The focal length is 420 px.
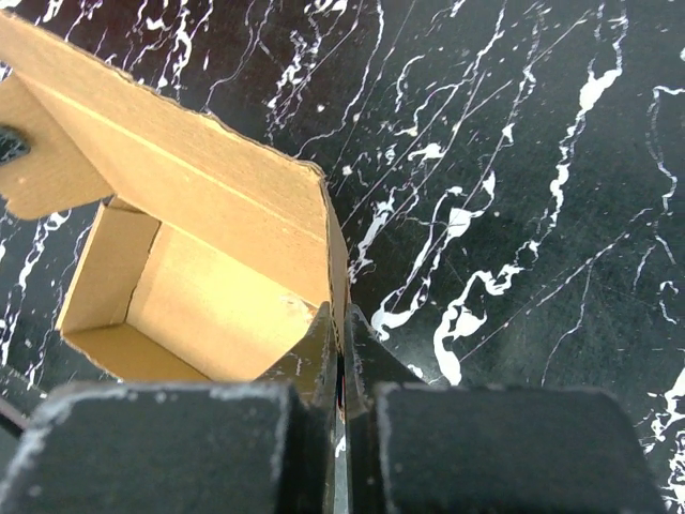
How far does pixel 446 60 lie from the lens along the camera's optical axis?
0.27 meters

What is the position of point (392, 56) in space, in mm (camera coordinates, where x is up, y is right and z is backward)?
(136, 30, -276)

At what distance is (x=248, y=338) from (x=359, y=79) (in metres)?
0.19

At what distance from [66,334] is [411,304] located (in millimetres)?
230

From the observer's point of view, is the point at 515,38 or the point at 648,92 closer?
the point at 648,92

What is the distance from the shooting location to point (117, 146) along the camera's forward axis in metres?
0.19

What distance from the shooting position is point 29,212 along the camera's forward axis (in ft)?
0.73

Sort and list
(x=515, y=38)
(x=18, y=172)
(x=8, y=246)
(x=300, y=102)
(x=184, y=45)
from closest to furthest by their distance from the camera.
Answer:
(x=18, y=172), (x=515, y=38), (x=300, y=102), (x=184, y=45), (x=8, y=246)

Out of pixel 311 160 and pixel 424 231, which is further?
pixel 311 160

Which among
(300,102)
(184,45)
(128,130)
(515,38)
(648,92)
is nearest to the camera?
(128,130)

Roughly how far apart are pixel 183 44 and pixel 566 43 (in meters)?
0.27

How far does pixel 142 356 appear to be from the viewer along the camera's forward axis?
0.29 metres

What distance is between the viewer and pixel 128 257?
294 millimetres

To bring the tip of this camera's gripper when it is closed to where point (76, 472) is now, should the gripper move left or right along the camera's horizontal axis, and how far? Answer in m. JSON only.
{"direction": "left", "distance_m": 0.018}

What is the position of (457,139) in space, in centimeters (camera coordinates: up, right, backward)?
(7.6, 6.9, -26.2)

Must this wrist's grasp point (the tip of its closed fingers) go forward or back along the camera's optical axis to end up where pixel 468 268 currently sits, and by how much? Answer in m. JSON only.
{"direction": "forward", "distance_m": 0.105}

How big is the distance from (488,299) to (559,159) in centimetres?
9.3

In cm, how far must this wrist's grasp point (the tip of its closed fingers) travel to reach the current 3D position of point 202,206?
9.0

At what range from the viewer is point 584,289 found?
23.7 centimetres

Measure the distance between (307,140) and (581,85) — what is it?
0.566 feet

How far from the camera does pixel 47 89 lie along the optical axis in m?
0.18

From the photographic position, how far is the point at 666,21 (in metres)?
0.24

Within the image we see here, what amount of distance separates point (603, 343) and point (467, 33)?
205 mm

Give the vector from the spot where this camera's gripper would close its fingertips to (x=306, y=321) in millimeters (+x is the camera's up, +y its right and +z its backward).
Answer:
(-20, -25, -128)

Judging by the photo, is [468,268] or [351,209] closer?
[468,268]

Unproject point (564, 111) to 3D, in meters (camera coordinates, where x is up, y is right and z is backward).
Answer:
(0.089, 0.129, -0.247)

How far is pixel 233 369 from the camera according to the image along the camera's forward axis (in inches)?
11.53
